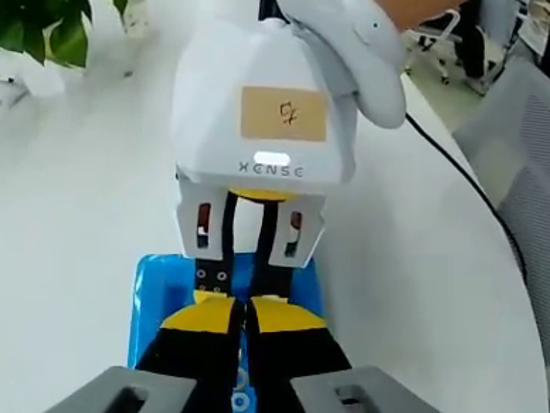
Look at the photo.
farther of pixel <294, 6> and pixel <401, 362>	pixel <401, 362>
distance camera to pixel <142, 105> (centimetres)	36.8
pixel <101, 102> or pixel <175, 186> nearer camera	pixel <175, 186>
